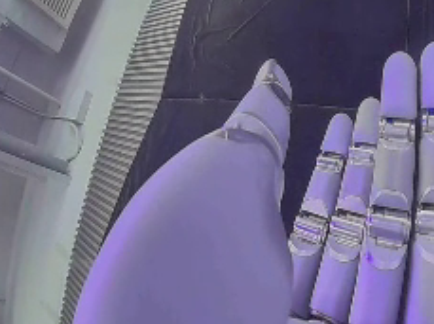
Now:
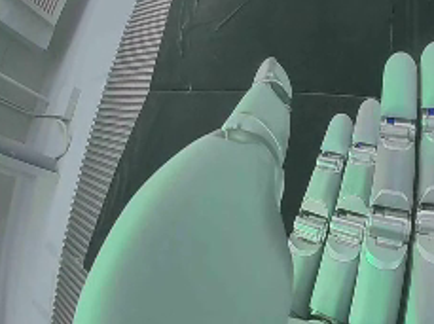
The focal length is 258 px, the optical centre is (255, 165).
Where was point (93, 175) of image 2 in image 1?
[104, 179]
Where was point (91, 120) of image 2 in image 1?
[103, 124]
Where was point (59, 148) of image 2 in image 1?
[71, 151]
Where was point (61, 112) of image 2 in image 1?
[73, 115]
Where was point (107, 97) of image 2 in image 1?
[119, 102]
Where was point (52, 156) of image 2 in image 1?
[63, 158]
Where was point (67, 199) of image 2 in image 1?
[77, 202]
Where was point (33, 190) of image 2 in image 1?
[43, 191]
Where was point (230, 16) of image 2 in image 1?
[243, 25]
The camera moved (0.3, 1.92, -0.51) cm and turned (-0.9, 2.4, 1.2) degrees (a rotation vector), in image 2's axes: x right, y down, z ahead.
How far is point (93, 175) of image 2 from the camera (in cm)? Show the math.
In image 1: (104, 179)
Lens distortion: too large to triangulate
Depth by eye ≈ 137.6 cm
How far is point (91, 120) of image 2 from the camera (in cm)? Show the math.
In image 1: (103, 124)
Lens distortion: too large to triangulate
Depth by eye ≈ 152.3 cm
